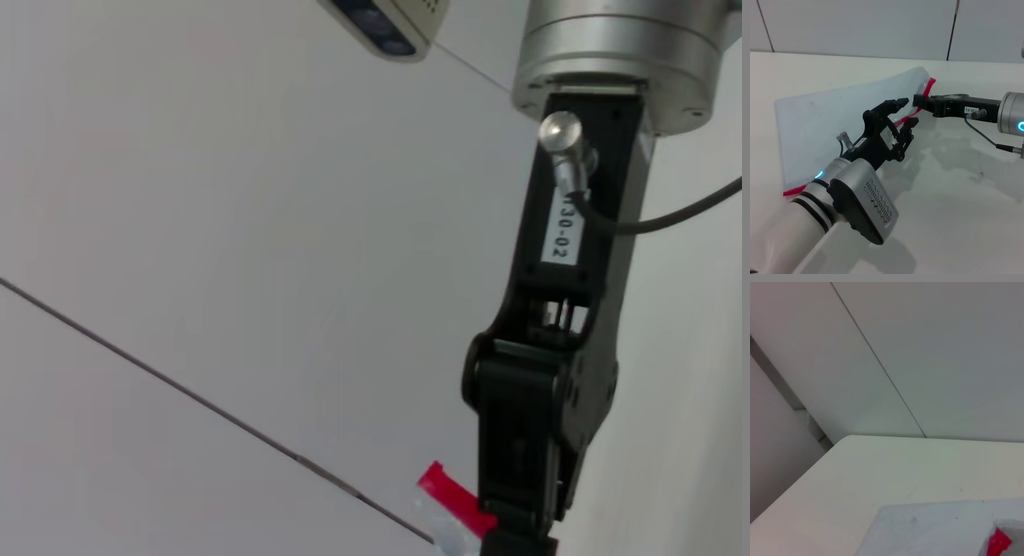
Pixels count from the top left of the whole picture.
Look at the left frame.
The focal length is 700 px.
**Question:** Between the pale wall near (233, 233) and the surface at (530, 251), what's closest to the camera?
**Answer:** the surface at (530, 251)

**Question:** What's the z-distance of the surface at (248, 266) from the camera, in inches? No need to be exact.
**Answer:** ~19 inches

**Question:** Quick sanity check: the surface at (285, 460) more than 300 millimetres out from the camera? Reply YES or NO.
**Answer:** YES

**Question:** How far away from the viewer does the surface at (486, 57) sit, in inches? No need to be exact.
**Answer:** ~25 inches

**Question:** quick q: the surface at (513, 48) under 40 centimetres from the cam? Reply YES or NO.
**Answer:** NO

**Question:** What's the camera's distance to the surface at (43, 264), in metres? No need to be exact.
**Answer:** ~0.44 metres

